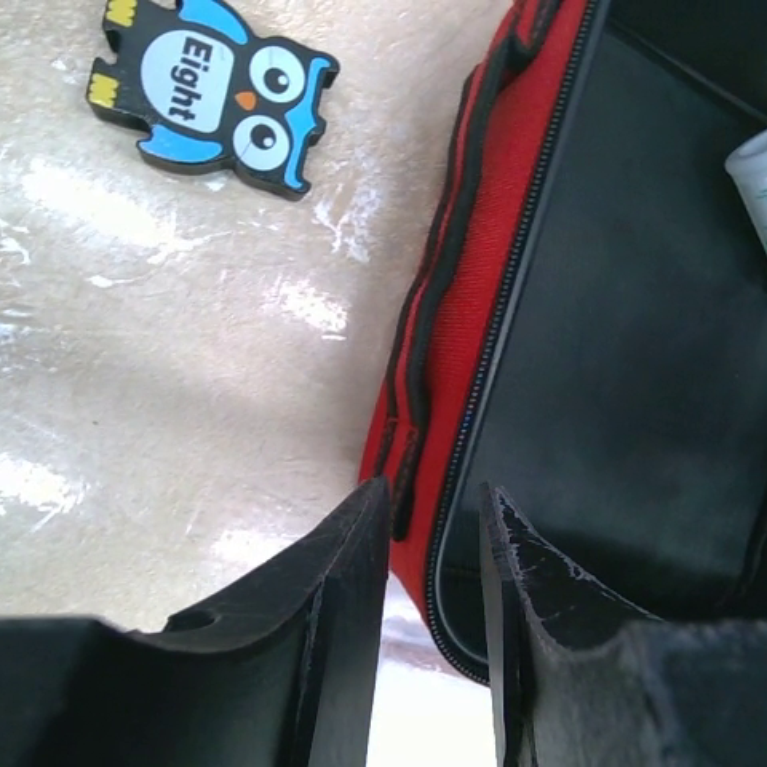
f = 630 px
(1) Which way must you shift to be aligned with the blue owl card at (221, 96): left or right?
Solution: left
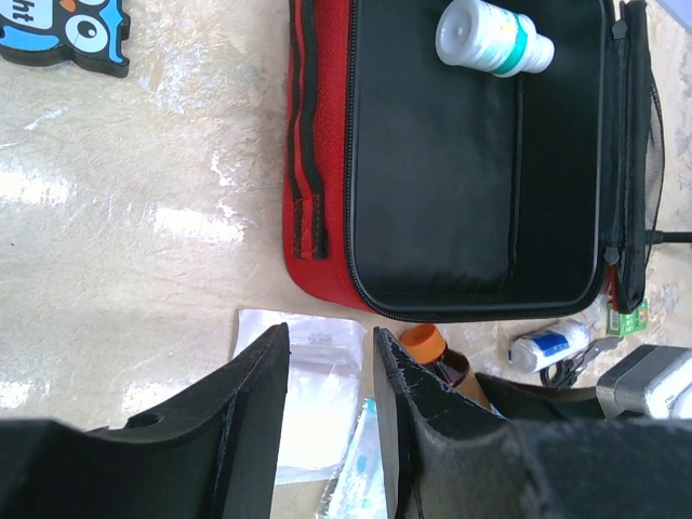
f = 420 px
(2) Which way must you shift to be aligned with the blue owl card at (44, 32): left or right?
Solution: left
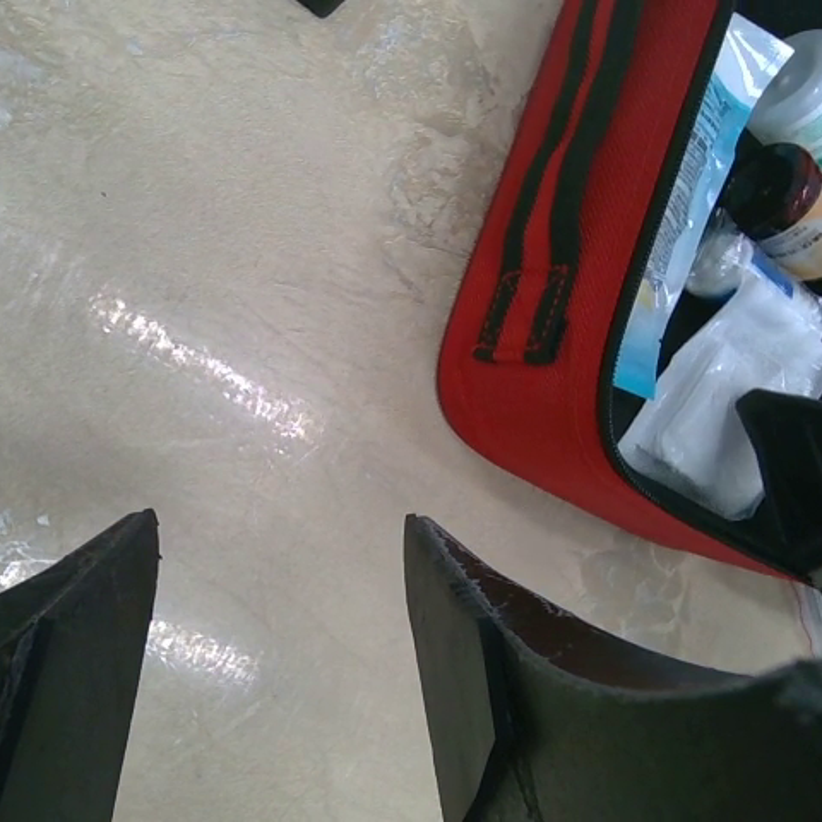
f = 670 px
(3) Which way must you shift to be aligned with the brown bottle at (786, 204): left or right?
Solution: right
